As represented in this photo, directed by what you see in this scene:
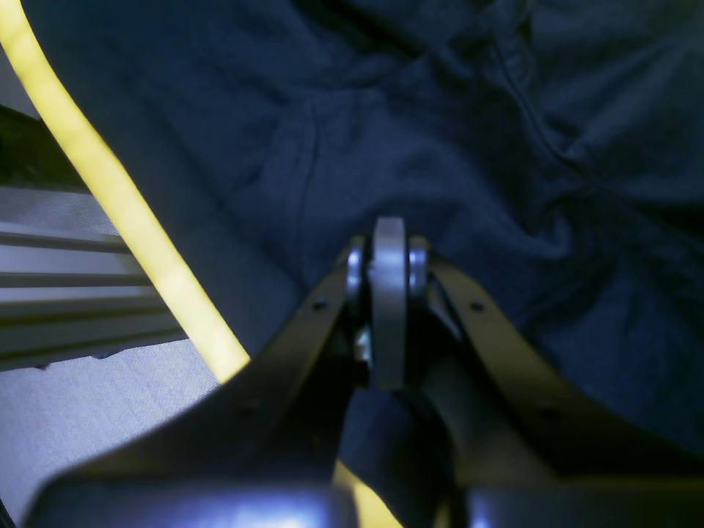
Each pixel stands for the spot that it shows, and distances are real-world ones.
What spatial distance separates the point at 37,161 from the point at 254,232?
1095 mm

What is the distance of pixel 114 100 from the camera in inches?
9.56

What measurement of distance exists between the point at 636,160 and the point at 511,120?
0.174 feet

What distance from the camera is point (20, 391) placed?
4.063 ft

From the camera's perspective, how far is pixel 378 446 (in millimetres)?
186

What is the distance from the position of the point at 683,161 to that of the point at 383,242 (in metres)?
0.136

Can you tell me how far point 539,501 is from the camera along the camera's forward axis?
0.034m

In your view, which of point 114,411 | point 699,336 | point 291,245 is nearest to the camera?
point 699,336

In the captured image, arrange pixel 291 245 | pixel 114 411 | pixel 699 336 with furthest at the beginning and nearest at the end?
pixel 114 411 → pixel 291 245 → pixel 699 336

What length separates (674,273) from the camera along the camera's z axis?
145 mm

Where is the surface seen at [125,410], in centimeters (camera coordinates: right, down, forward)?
(-59.2, 38.5, 112.1)

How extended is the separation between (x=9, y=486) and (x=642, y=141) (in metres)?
1.693

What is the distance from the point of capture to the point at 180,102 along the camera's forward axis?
22.9cm

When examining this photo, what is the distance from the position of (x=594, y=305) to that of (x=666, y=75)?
9.7 centimetres

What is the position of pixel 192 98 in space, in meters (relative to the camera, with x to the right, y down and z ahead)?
(-0.085, -0.089, 0.227)

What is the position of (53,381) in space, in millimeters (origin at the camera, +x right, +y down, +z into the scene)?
(-823, 327, 1200)

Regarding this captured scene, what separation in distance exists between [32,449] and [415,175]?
4.917ft

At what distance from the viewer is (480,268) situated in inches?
6.71

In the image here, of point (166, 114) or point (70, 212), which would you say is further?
point (70, 212)

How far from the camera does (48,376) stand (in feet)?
3.957

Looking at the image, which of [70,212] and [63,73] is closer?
[63,73]

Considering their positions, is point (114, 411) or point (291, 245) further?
point (114, 411)

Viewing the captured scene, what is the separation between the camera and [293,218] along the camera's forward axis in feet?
0.671
